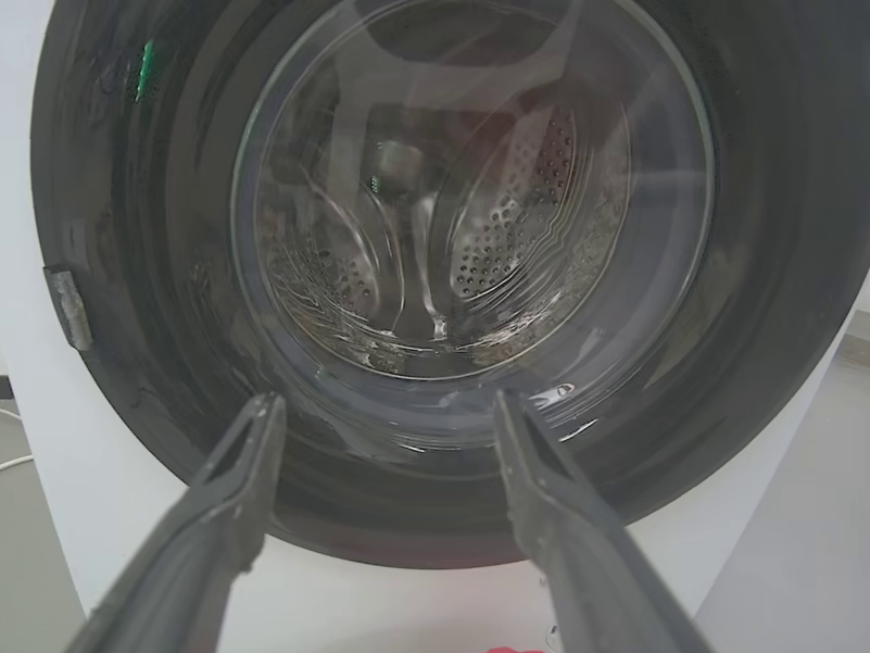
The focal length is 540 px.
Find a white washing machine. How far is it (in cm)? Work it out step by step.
Position in the image: (265, 191)
Edge pixels: (0, 338), (836, 338)
Apparent size = 836 - 0 = 836 px
Physical size ~ 54.8 cm
Distance from the camera = focal length * physical size / apparent size = 540 * 54.8 / 836 = 35.4 cm
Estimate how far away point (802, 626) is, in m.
0.676
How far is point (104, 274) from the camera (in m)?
0.294
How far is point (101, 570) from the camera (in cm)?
44.4
